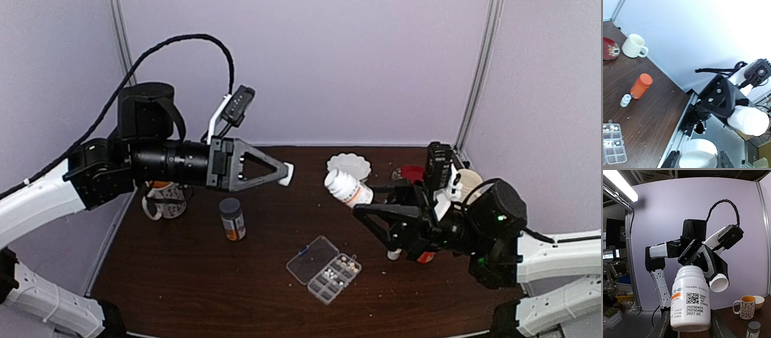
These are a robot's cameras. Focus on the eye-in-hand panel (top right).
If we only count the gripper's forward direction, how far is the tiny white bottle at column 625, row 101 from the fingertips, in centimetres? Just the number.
30.8
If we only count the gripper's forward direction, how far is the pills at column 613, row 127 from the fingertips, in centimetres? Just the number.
21.9
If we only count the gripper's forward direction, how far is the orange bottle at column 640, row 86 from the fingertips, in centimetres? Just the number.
36.1
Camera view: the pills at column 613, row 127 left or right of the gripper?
left
